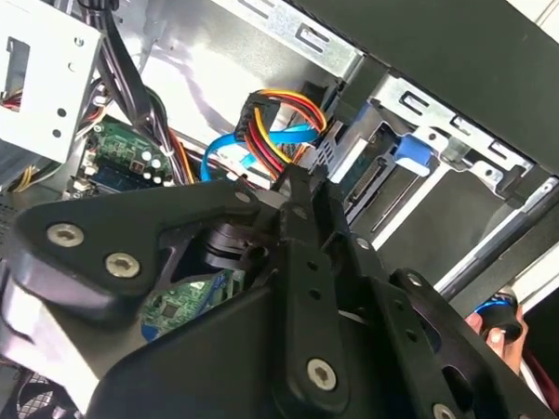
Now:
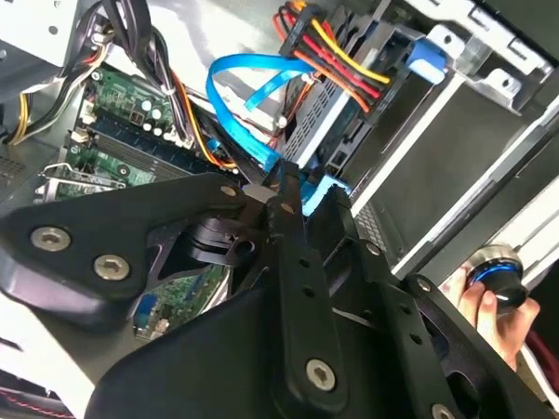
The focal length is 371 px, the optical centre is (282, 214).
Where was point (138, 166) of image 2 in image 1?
hidden
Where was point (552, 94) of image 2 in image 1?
[532, 188]
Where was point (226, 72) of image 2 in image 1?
[224, 121]
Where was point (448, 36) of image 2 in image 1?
[433, 134]
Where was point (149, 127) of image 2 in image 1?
[149, 176]
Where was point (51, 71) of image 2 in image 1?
hidden
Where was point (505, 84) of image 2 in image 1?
[488, 173]
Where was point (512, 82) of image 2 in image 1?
[494, 172]
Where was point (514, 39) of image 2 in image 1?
[494, 142]
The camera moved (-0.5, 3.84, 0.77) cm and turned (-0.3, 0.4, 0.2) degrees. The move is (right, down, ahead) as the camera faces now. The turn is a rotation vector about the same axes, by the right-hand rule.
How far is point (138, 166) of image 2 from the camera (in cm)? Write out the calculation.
Same point in image 1: hidden, so can't triangulate
Depth ≈ 32.6 cm
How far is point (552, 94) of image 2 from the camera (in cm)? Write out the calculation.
Same point in image 1: (532, 188)
Lens distortion: small
Without the rotation = (532, 188) rotated by (0.3, -0.4, -0.2) degrees = (528, 185)
Parallax in y = 185 - 94 = 91 px
Pixels from centre = 185 - 214 = -29 px
Depth = (focal length · move down - pixels from centre · move ahead) / parallax = (371 · 3.84 - (-29) · 0.77) / 91 = (1424.64 - (-22.33)) / 91 = 1446.97 / 91 = 15.9 cm
